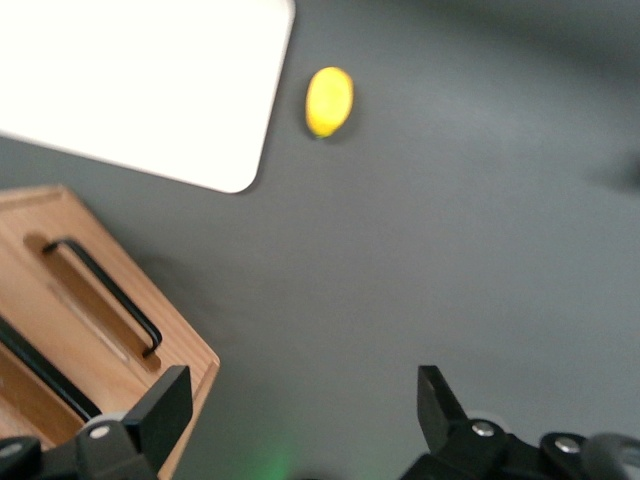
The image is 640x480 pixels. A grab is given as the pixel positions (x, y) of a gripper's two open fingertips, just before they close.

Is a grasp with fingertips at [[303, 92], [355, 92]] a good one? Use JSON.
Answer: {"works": true}

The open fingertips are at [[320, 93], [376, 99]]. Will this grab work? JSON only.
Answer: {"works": false, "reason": "finger_hits_object"}

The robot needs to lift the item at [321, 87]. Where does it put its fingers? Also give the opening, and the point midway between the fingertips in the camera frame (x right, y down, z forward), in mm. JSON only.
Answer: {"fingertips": [[300, 102], [356, 106]], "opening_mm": 74, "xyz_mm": [6, -180, 508]}

